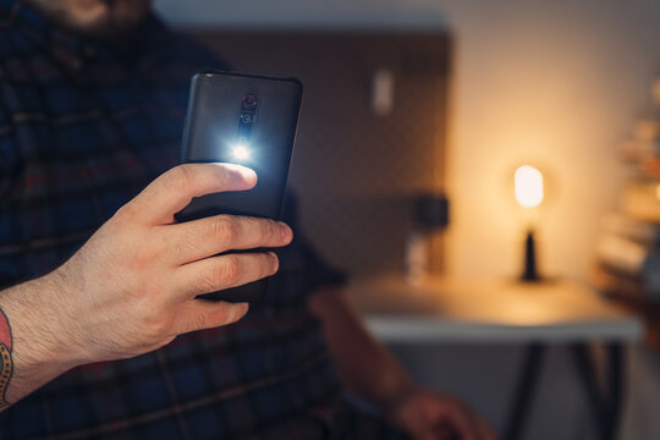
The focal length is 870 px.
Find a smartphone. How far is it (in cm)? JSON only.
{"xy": [246, 142], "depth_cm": 57.6}
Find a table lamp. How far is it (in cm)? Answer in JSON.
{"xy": [529, 204], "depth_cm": 120.2}
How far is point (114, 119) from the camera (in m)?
0.712
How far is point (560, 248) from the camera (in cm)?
127.0
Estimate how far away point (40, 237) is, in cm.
65.6
